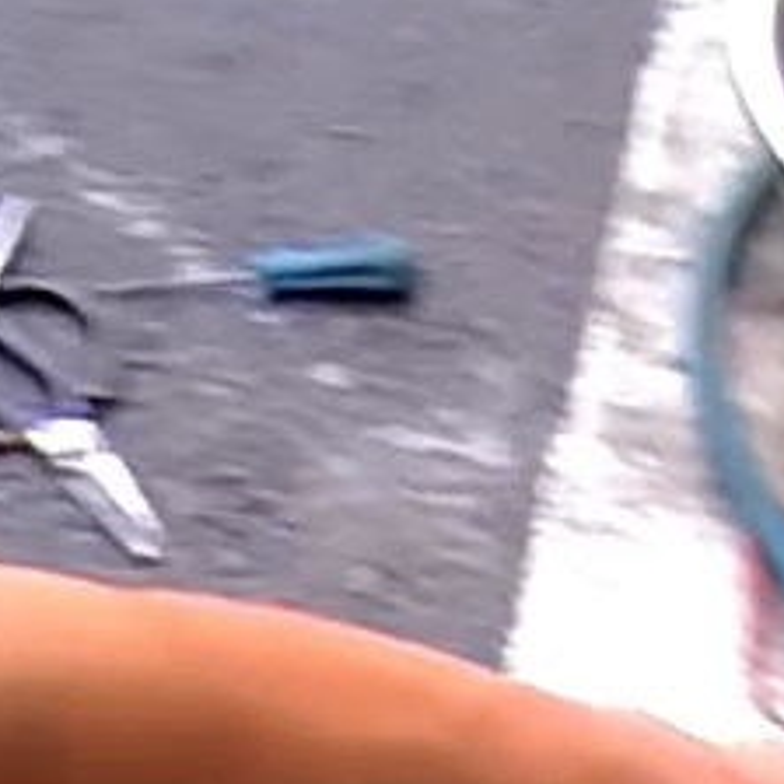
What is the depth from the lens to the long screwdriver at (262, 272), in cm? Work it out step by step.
Opposite edges: (89, 285), (421, 285)
True size across the line of sight ≈ 15.8 cm
Size in the image = 421 - 89 = 332 px
Focal length ≈ 1970 px
Distance from the camera = focal length * true size / size in the image = 1970 * 15.8 / 332 = 93.8 cm
